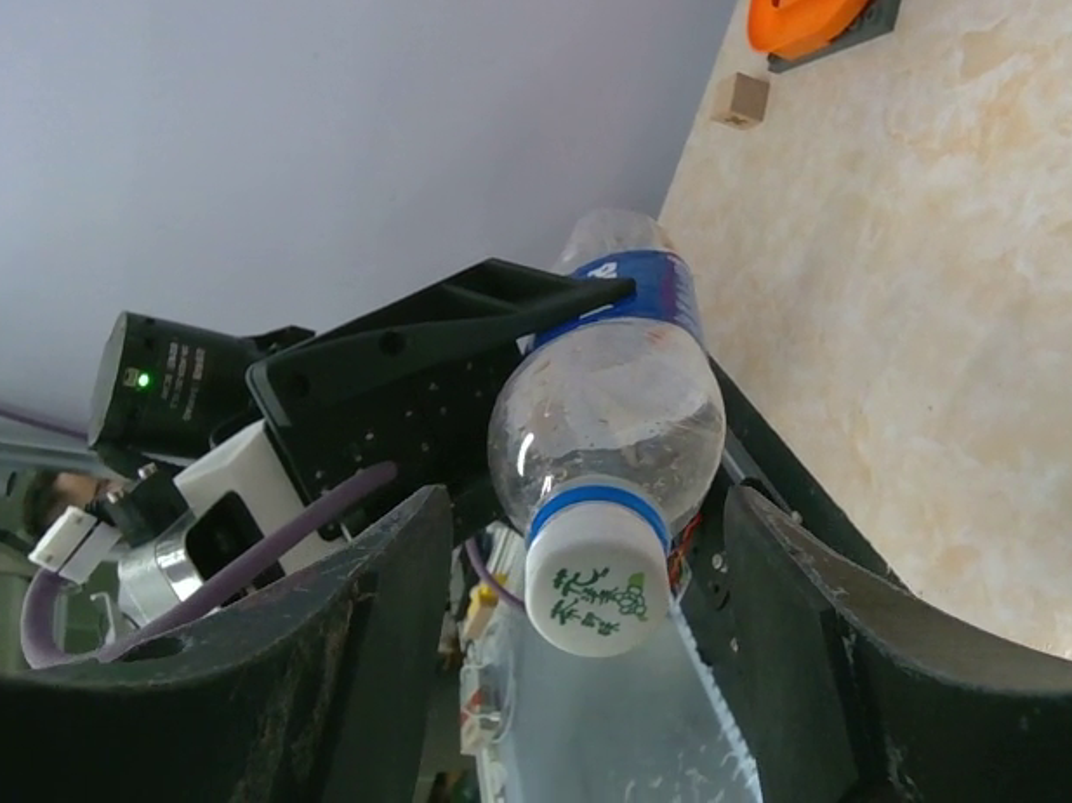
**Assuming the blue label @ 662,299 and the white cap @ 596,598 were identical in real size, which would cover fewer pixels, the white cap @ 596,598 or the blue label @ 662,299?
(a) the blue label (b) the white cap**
a

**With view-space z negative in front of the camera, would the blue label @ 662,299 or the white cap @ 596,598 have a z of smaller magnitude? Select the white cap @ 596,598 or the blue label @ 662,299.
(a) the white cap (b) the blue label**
a

